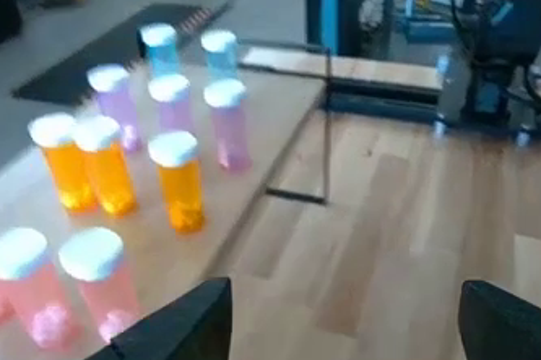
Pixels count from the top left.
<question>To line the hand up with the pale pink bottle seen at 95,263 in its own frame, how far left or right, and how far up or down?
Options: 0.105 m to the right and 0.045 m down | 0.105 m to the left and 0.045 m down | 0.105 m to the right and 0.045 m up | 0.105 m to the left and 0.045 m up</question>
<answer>0.105 m to the left and 0.045 m down</answer>
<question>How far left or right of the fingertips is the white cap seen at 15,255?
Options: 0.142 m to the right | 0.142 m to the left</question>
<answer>0.142 m to the left</answer>
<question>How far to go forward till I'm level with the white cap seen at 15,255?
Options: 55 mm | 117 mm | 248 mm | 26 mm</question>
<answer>117 mm</answer>
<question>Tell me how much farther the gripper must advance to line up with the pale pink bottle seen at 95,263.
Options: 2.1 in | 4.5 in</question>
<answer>4.5 in</answer>
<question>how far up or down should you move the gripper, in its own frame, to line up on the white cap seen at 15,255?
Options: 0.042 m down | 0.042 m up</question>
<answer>0.042 m down</answer>
